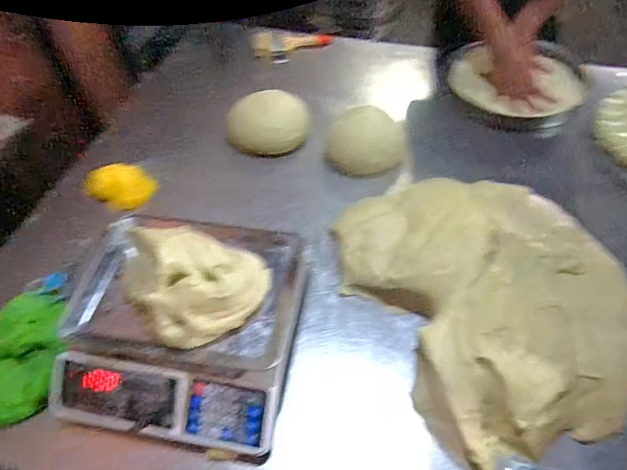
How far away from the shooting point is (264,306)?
645 millimetres

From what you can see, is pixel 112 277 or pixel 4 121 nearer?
pixel 112 277

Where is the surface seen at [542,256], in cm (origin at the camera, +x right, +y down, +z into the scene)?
(36.8, 3.4, 71.3)

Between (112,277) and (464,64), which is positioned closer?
(112,277)

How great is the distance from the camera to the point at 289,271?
26.53 inches

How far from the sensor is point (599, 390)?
0.590 m

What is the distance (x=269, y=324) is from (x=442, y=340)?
9.99 inches

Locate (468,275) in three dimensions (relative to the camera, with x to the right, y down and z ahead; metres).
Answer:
(0.243, 0.064, 0.696)

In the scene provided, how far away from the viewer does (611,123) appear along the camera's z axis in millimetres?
954

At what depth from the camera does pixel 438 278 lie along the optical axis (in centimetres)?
70.0

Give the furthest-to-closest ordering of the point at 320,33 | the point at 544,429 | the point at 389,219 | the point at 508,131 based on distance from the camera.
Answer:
1. the point at 320,33
2. the point at 508,131
3. the point at 389,219
4. the point at 544,429

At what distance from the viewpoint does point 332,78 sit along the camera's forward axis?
1216 mm

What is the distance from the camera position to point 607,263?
2.328 feet

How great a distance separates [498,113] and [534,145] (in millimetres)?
114

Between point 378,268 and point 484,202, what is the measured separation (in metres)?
0.237

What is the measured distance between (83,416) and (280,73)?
942mm

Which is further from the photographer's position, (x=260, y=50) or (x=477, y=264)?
(x=260, y=50)

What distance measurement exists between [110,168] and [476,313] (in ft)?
2.511

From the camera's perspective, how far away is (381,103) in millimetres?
1215

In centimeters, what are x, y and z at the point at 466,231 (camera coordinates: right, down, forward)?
(25.8, -0.6, 74.7)

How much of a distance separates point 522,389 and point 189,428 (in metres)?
0.453

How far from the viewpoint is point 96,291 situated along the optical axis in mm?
673

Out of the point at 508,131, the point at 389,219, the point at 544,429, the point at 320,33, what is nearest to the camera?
the point at 544,429
